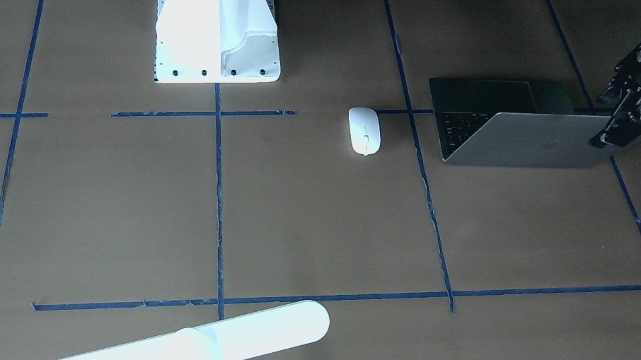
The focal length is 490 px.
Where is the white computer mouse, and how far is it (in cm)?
(364, 122), 97.4 cm
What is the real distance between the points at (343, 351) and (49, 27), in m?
0.923
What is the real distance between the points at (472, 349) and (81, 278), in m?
0.676
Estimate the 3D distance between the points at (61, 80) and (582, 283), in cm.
108.1
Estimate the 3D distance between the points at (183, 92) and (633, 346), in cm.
95.3
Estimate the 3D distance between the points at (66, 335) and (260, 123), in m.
0.544
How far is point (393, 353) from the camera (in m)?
0.810
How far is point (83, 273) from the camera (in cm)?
84.7
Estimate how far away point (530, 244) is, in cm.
90.8
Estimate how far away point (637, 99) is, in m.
0.659
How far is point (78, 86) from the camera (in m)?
1.012
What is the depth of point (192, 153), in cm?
96.2
